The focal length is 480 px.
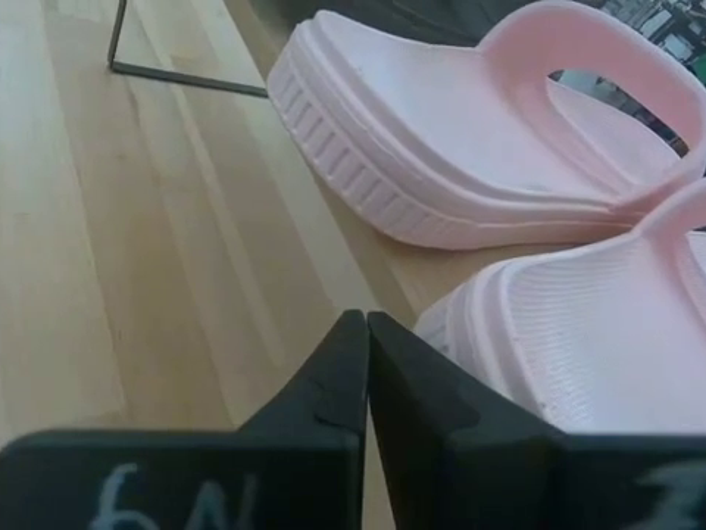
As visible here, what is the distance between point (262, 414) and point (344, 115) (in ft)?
0.25

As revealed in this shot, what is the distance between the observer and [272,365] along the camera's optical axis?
0.898ft

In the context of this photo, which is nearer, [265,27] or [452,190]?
[452,190]

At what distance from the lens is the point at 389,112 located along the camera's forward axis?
0.12 meters

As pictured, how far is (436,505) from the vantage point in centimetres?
6.3

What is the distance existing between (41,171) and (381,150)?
242mm

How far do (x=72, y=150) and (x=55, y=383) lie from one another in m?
0.15

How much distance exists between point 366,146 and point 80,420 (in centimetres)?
17.9

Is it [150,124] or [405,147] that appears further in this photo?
[150,124]

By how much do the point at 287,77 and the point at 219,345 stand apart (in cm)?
17.6

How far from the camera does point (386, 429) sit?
89mm

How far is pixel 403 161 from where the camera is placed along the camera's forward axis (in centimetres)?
11.4

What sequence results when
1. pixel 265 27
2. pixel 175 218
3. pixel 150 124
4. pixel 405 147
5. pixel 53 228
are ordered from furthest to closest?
pixel 150 124
pixel 175 218
pixel 53 228
pixel 265 27
pixel 405 147

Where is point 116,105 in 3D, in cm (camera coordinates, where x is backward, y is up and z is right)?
(-33.0, 11.5, -17.0)

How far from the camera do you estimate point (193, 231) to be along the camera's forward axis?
0.30m

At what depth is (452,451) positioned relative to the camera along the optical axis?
0.06 m

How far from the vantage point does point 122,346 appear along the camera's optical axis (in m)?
0.23

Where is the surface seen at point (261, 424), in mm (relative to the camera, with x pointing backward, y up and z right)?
(-60, -20, -12)

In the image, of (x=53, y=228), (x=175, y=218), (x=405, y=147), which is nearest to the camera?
(x=405, y=147)

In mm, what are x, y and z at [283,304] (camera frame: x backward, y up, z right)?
(-305, -25, -45)

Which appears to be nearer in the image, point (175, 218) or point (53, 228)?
point (53, 228)

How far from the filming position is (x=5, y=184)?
246 millimetres

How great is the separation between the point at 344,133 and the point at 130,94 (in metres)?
0.30
